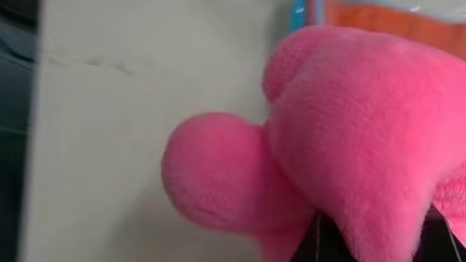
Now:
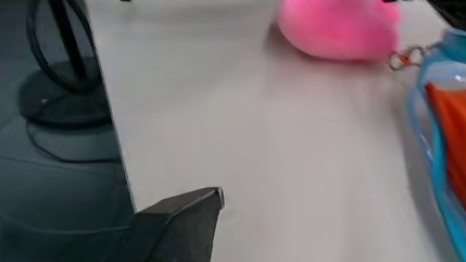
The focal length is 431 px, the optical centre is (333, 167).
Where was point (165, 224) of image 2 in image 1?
on the gripper
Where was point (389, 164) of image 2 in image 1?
hidden
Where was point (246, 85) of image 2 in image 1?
out of view
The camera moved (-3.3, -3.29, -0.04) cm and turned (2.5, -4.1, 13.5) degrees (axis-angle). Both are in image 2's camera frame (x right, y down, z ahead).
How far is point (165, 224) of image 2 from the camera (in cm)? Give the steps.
Same point in image 1: it moves with the camera, so can't triangulate
Estimated depth ≈ 7.2 cm
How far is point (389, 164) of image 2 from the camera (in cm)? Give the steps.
Same point in image 1: hidden, so can't triangulate
Estimated depth ≈ 24.5 cm
